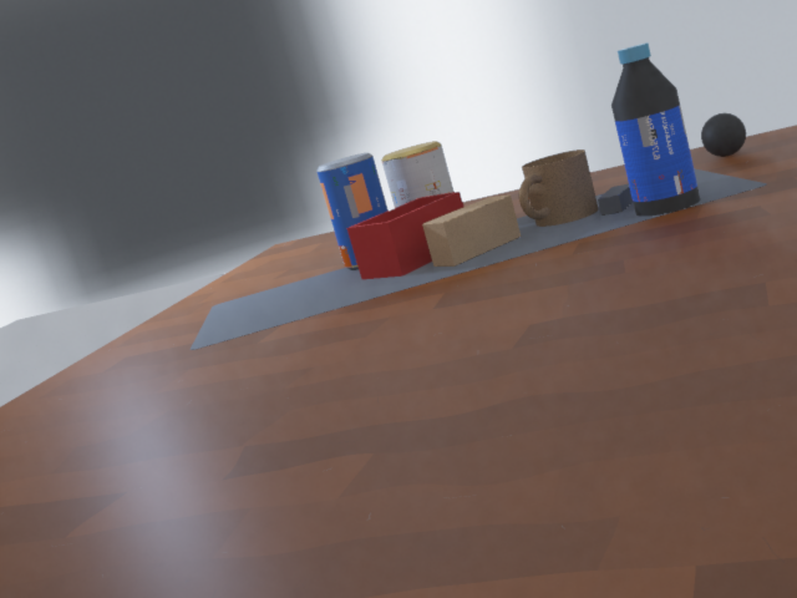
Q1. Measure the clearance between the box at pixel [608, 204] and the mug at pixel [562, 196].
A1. 0.5 in

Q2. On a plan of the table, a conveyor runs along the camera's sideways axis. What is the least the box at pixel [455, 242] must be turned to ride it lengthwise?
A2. 39°

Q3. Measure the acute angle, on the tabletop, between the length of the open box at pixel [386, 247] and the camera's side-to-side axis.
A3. 48°

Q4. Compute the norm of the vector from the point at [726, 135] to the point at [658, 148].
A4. 9.9 in

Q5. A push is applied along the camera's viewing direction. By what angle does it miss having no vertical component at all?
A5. 12°

